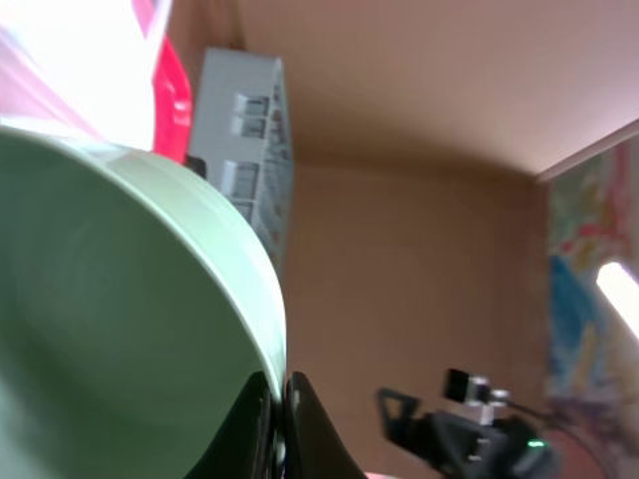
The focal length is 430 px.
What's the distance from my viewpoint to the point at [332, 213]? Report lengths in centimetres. I'd say 113.2 centimetres.
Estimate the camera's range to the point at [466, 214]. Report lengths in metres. 1.111 metres from the camera.
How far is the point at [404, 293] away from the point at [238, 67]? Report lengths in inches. Approximately 28.1 inches.
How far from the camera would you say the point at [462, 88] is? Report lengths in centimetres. Close to 75.5 centimetres.
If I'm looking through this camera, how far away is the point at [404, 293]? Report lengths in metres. Looks like 1.098 metres.
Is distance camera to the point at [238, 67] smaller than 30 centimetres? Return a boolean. false
